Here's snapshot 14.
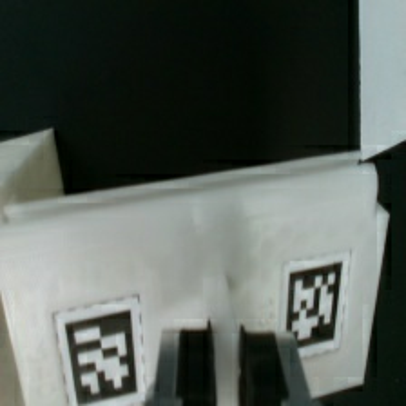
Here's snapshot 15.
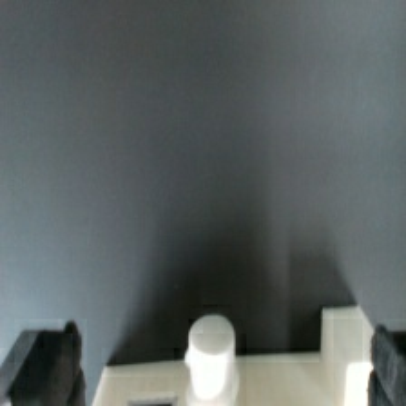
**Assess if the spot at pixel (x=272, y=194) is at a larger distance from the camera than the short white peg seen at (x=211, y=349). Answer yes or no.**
yes

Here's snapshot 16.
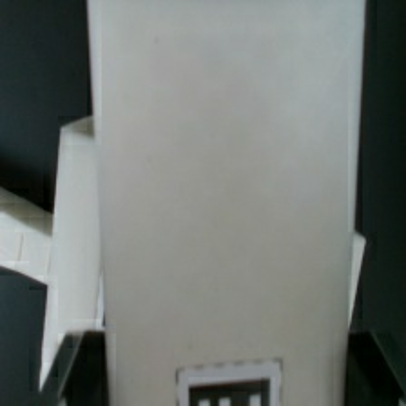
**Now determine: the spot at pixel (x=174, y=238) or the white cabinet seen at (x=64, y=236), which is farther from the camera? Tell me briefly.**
The farther one is the white cabinet seen at (x=64, y=236).

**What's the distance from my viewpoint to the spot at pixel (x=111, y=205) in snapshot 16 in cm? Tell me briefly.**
6.6 centimetres.

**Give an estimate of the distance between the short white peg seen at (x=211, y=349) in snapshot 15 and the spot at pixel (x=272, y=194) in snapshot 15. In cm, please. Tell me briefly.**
Around 5.5 centimetres.

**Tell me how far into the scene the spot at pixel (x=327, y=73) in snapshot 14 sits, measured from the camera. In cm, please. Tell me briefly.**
16.2 centimetres, roughly.

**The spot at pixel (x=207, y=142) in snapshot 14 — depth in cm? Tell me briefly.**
15.7 centimetres, roughly.

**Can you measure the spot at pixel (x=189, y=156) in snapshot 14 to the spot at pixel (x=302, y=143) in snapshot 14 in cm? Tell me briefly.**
Close to 6.6 centimetres.

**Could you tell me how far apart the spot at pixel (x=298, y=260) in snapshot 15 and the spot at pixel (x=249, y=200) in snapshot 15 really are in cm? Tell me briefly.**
Around 3.2 centimetres, point to point.

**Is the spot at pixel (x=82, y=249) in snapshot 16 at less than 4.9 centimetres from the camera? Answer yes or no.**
no

